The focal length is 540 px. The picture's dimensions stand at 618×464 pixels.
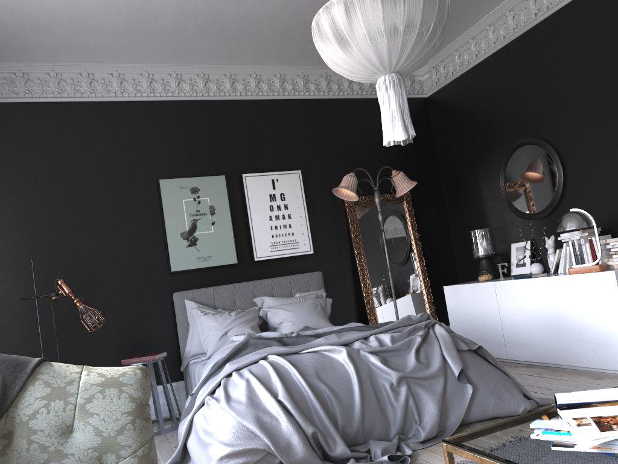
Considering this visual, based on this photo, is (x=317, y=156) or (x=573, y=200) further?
(x=317, y=156)

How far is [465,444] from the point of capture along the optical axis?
5.70 feet

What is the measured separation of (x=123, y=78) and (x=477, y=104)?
4.25 metres

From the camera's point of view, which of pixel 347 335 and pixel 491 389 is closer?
pixel 491 389

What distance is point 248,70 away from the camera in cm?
656

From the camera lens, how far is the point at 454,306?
650cm

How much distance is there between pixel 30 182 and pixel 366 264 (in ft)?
12.9

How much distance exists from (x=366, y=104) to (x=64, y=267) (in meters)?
4.27

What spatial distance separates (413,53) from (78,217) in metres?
4.23

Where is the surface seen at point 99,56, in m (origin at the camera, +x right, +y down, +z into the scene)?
(-2.24, -2.00, 5.74)

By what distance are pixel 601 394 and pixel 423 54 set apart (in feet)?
6.51

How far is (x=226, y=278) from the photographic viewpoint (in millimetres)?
6222

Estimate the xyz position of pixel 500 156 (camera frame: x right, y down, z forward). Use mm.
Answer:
(2296, -1028, 6411)

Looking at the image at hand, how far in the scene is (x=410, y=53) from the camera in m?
2.85

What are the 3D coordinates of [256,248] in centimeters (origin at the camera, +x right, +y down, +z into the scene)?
(-62, 7, 635)

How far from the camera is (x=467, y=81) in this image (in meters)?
6.80

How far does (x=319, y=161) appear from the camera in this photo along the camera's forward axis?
270 inches

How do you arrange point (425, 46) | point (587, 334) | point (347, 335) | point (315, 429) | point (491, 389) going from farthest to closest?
point (587, 334) > point (347, 335) > point (491, 389) > point (315, 429) > point (425, 46)

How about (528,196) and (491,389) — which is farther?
(528,196)

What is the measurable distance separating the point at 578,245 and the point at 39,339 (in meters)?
5.40

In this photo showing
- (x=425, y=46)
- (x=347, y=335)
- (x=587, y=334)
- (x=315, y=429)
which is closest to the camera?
(x=425, y=46)

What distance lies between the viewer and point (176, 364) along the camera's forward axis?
5898 mm

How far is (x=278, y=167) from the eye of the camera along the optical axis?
6.64 m
